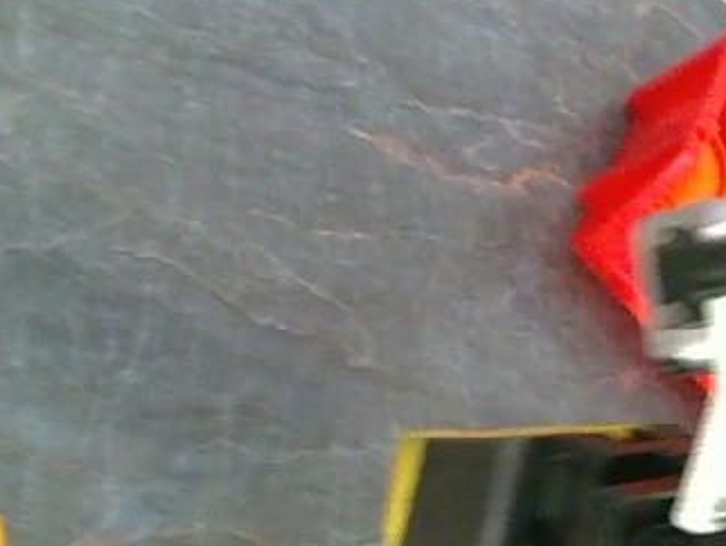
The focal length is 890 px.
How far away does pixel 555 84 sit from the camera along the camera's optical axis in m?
0.479

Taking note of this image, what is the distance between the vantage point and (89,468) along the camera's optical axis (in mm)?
279

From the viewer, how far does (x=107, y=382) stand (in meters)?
0.291

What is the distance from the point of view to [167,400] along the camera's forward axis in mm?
300

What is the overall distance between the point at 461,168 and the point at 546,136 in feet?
0.233

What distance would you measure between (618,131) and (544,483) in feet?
1.080

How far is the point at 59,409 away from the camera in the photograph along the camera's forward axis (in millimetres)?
280

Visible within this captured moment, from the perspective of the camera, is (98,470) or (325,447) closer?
(98,470)

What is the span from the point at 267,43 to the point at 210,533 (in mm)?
199

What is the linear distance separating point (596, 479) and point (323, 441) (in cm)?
14.4

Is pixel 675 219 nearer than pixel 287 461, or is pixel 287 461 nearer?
pixel 675 219

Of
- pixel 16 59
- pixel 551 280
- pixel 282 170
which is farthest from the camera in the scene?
pixel 551 280

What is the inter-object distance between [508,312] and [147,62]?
0.610 ft

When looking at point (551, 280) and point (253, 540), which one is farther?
point (551, 280)

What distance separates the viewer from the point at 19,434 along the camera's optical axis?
0.271m

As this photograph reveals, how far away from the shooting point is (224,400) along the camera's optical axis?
311 mm

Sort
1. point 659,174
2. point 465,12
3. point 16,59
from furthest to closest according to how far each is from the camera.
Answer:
point 465,12 → point 659,174 → point 16,59

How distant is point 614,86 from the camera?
1.675 ft

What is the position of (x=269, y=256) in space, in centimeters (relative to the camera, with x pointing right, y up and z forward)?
(-3.5, 0.6, 34.1)

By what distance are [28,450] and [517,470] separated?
0.149 metres

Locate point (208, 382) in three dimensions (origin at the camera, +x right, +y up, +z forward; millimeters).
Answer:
(-53, -38, 310)

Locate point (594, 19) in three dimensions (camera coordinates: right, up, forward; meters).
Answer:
(0.138, 0.151, 0.523)

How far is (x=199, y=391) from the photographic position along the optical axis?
0.307 meters
